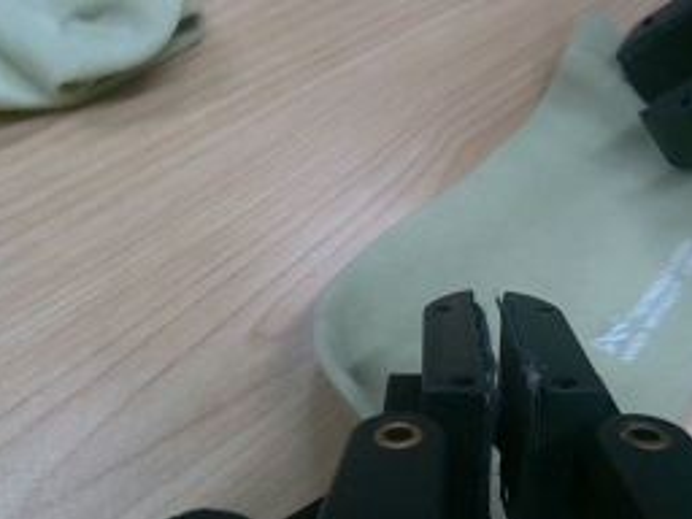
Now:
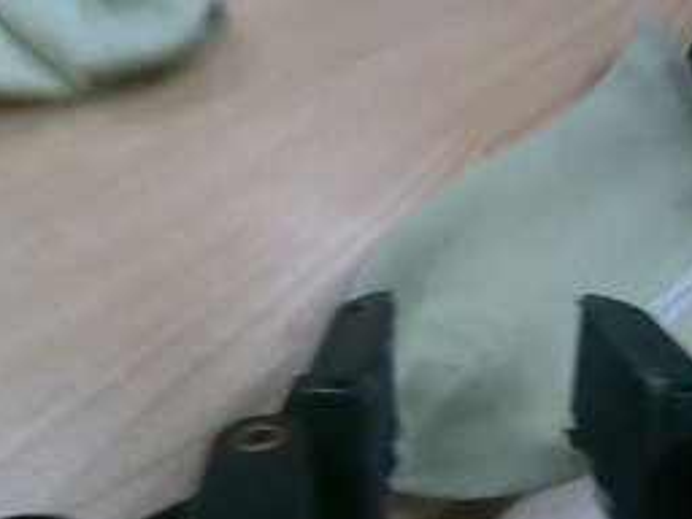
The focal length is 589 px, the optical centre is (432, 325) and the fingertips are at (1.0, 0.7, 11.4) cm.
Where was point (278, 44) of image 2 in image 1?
[255, 52]
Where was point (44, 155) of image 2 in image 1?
[24, 166]
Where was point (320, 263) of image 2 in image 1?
[290, 268]
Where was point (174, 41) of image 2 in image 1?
[146, 53]
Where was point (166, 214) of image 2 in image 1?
[140, 223]
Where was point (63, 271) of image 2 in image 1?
[40, 281]
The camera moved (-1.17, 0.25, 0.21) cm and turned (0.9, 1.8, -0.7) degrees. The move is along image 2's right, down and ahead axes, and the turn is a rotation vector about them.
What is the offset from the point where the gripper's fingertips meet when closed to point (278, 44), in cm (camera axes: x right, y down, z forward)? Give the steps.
Same point in image 1: (255, 52)
Lens distortion: small
Corrected for the turn = (255, 52) rotated by (-0.9, -1.8, 0.7) degrees = (239, 58)
Parallax in x = 239 − 278 = -39 px
Pixels from centre = 239 − 432 = -193 px
Depth = (focal length × move right − pixels from centre × move ahead) / parallax = (589 × (-1.17) − (-193) × 0.21) / (-39) = (-689.13 − (-40.53)) / (-39) = -648.6 / (-39) = 16.6 cm
Right of the camera = (x − centre x) × depth / focal length = (278 − 432) × 16.6 / 589 = -4.3 cm
Down from the camera = (y − centre y) × depth / focal length = (44 − 325) × 16.6 / 589 = -7.9 cm
Offset = (right, down, depth) − fingertips = (-4.3, -7.9, 16.6) − (1.0, 0.7, 11.4) = (-5.3, -8.6, 5.2) cm
Would the fingertips close on that exact spot? no
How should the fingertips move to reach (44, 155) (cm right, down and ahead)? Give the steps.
Same point in image 1: (24, 166)
Lens distortion: small
Corrected for the turn = (24, 166) rotated by (-0.9, -1.8, 0.7) degrees = (0, 167)
Parallax in x = 0 − 44 = -44 px
Pixels from centre = 0 − 432 = -432 px
Depth = (focal length × move right − pixels from centre × move ahead) / parallax = (589 × (-1.17) − (-432) × 0.21) / (-44) = (-689.13 − (-90.72)) / (-44) = -598.41 / (-44) = 13.6 cm
Right of the camera ≈ -9.1 cm
Down from the camera ≈ -4.0 cm
Offset = (right, down, depth) − fingertips = (-9.1, -4.0, 13.6) − (1.0, 0.7, 11.4) = (-10.1, -4.7, 2.2) cm
Would the fingertips close on that exact spot? no
